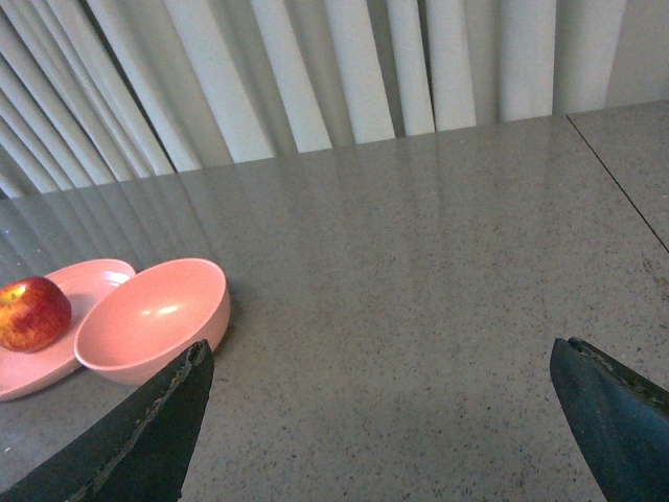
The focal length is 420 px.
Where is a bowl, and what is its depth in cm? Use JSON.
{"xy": [172, 305], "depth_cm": 42.9}
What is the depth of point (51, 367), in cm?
41.6
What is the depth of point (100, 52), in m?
0.67
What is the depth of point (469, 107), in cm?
63.1
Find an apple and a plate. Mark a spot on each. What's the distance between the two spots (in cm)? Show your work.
Apple: pixel (36, 311), depth ≈ 41.5 cm
Plate: pixel (87, 281), depth ≈ 52.0 cm
Gap across the image ≈ 2.5 cm
Depth gap = 52.0 - 41.5 = 10.5 cm
Distance = √(gap across the image² + depth gap²) = √(2.5² + 10.5²) = 10.8 cm
